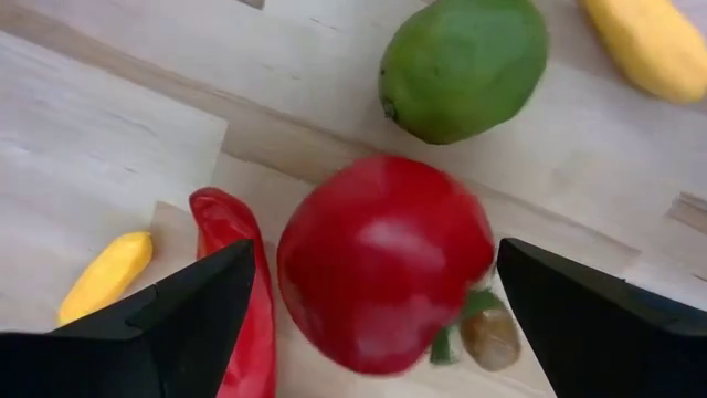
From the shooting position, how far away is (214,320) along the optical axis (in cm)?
8.0

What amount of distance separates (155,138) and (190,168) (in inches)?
0.73

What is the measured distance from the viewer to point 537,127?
0.14 meters

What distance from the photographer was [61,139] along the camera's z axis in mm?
150

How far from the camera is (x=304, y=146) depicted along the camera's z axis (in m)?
0.15

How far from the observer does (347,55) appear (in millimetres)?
138

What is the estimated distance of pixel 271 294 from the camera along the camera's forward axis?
137 mm

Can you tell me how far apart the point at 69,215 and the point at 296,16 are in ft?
0.44

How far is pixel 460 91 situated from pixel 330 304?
0.07 m

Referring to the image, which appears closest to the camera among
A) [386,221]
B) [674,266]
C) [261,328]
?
[386,221]

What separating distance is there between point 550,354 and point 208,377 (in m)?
0.08

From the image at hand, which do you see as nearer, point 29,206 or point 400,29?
point 400,29

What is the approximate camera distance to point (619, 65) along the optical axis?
0.440 feet

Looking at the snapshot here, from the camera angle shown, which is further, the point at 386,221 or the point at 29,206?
the point at 29,206

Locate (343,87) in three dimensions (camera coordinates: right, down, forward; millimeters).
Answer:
(-3, -43, 141)

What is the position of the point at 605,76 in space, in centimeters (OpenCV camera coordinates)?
(9.9, -4.6, 13.6)

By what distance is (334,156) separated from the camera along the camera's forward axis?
148 mm

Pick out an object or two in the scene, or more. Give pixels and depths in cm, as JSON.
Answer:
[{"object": "long red pepper", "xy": [260, 321], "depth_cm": 13.6}, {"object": "small yellow pepper", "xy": [105, 275], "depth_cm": 14.9}, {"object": "cucumber", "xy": [464, 66], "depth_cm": 10.2}, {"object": "round red pepper", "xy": [380, 260], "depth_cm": 9.1}]
